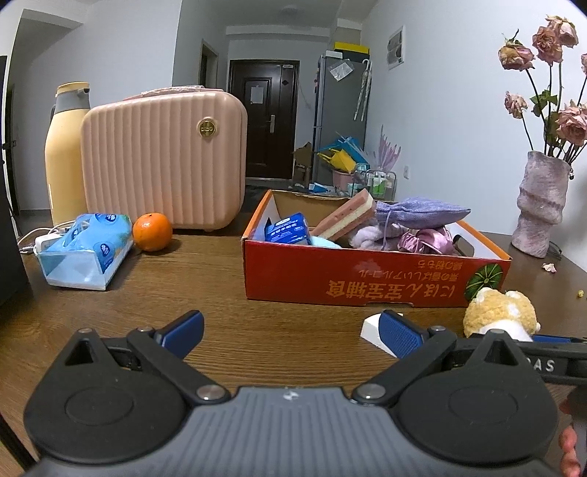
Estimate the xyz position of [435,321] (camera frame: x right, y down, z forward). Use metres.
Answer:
(0.159, 0.086, 0.268)

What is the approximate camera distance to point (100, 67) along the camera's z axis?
1906 mm

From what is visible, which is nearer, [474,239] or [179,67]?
[474,239]

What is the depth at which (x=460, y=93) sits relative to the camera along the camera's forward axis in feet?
3.340

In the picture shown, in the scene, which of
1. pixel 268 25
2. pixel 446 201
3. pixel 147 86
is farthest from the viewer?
pixel 268 25

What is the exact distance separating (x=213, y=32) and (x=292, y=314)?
4.100m

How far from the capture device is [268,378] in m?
0.198

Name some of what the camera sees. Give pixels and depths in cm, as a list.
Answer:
- tissue pack [86,253]: 25.2 cm
- suitcase [161,165]: 39.1 cm

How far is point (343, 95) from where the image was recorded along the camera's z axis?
2.612 meters

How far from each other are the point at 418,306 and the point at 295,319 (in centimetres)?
14.5

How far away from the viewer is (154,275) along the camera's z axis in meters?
0.322

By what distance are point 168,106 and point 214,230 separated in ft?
0.721

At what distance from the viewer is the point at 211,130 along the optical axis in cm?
37.4

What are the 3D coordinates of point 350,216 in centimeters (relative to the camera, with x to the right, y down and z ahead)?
(8.4, -4.1, 39.4)

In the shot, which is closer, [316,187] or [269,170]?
[316,187]

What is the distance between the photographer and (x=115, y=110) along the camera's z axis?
343mm

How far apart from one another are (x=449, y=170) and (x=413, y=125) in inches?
23.43

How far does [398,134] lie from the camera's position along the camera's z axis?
188.4 cm
